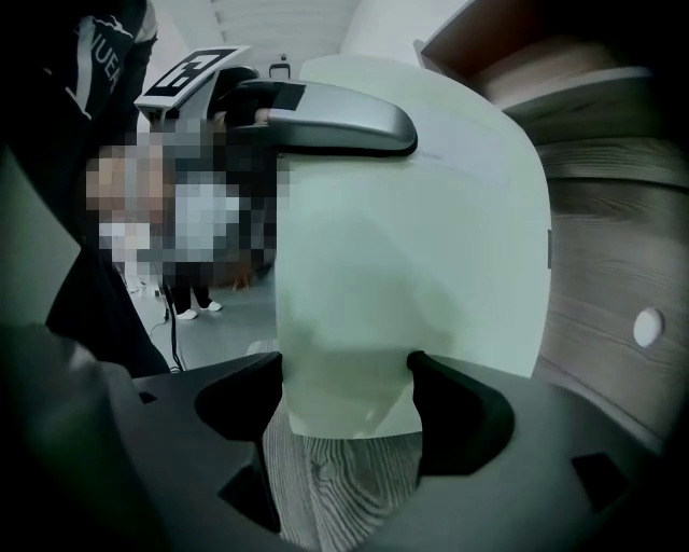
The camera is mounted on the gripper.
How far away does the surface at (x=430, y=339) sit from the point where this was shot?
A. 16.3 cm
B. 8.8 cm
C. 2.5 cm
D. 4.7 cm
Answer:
B. 8.8 cm
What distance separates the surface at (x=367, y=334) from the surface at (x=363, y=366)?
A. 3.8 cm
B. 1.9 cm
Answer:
B. 1.9 cm
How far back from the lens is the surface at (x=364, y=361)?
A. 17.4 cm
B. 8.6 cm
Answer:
B. 8.6 cm
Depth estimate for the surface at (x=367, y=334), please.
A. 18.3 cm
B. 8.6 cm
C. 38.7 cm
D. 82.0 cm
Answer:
B. 8.6 cm
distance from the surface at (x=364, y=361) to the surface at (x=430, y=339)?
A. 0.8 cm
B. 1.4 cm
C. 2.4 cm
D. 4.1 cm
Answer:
D. 4.1 cm
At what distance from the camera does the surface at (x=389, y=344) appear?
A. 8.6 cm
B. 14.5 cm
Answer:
A. 8.6 cm
